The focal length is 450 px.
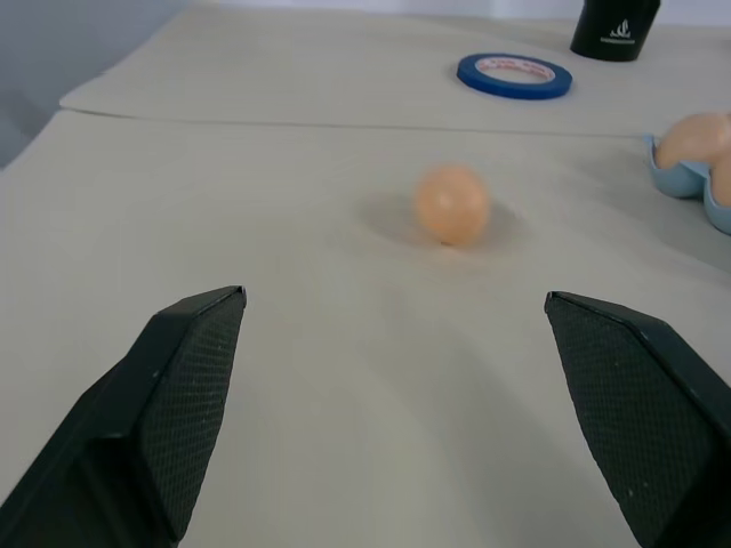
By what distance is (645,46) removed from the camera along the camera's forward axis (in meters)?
0.577

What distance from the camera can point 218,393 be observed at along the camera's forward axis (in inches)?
3.41

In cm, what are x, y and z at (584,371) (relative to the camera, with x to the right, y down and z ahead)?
(4.2, 1.9, 8.6)

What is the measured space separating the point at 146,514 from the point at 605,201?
0.967 ft

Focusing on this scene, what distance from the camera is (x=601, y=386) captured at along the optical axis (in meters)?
0.080

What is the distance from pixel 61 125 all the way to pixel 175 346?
349 millimetres

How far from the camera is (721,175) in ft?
0.806

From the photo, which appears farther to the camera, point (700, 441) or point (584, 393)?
point (584, 393)

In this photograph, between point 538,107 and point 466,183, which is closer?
point 466,183

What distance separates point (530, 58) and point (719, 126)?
0.900ft

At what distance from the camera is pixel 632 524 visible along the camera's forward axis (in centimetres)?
7.1

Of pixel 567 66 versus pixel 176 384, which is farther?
pixel 567 66

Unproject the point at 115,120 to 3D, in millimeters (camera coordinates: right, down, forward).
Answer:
(-190, -118, 340)

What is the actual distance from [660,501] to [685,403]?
16 millimetres

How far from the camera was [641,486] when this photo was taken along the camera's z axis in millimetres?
69

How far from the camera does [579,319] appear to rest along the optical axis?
8.8cm

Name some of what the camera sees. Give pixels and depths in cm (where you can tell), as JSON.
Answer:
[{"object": "egg", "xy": [452, 204], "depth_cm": 21.6}, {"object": "tape ring", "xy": [514, 75]}]

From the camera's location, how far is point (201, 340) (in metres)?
0.076
